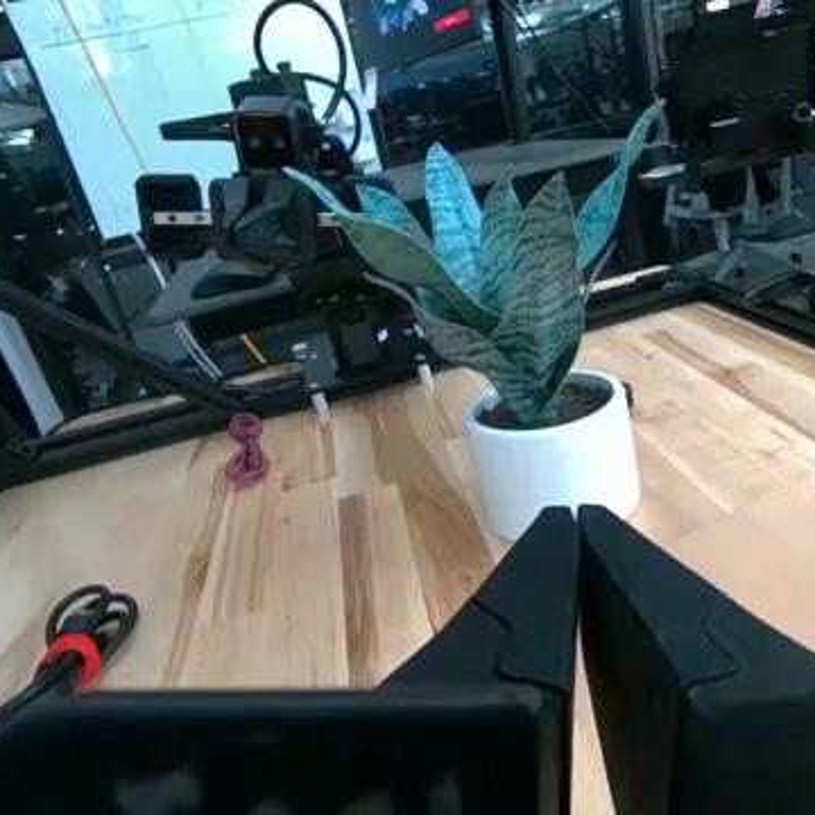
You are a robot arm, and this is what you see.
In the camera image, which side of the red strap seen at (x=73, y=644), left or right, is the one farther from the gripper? Left.
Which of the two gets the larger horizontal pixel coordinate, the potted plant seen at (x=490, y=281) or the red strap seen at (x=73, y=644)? The potted plant.
